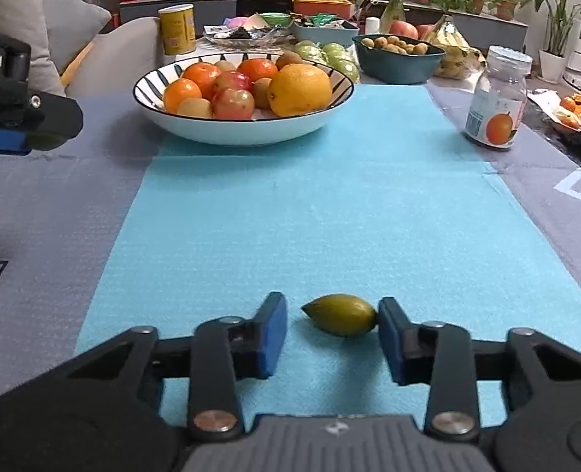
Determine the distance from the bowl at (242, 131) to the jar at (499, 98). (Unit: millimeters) Around 212 mm.
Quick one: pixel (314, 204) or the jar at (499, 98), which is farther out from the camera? The jar at (499, 98).
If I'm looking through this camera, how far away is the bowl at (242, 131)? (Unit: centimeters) Around 25.6 cm.
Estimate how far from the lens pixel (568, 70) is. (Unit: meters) Around 2.581 m.
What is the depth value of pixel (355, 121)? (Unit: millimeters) Around 344 mm.
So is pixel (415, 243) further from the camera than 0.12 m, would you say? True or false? True.
